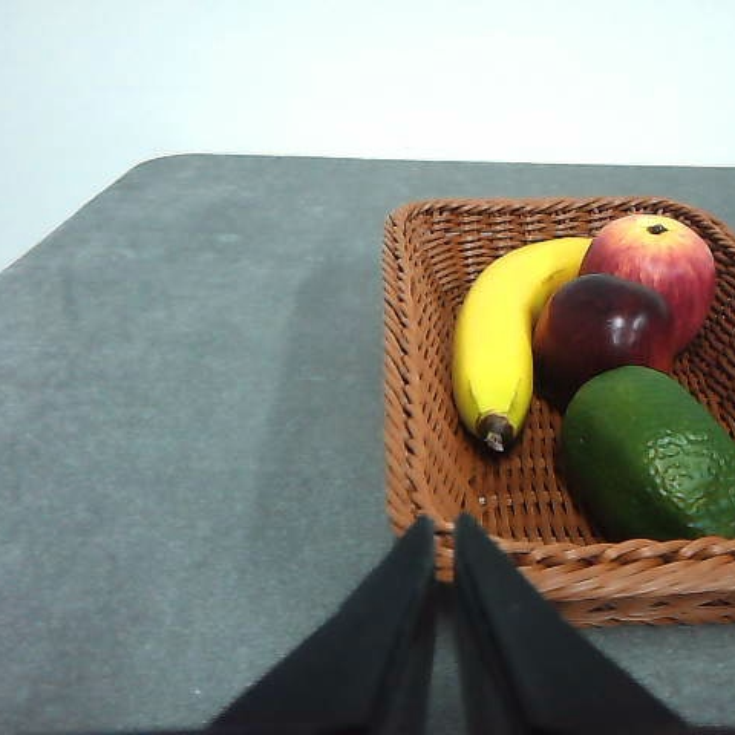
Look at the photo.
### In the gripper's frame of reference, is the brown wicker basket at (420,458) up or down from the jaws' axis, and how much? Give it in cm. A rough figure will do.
down 3 cm

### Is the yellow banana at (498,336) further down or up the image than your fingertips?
up

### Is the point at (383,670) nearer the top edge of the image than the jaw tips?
no

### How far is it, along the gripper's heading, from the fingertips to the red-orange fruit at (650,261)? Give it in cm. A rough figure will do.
about 23 cm

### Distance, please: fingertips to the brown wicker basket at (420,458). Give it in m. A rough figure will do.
about 0.10 m

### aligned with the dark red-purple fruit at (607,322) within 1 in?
no

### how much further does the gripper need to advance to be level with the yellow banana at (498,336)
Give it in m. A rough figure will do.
about 0.20 m

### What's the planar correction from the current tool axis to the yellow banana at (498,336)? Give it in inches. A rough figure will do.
right 1 in, down 1 in

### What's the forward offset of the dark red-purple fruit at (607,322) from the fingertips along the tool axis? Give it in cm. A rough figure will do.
about 18 cm

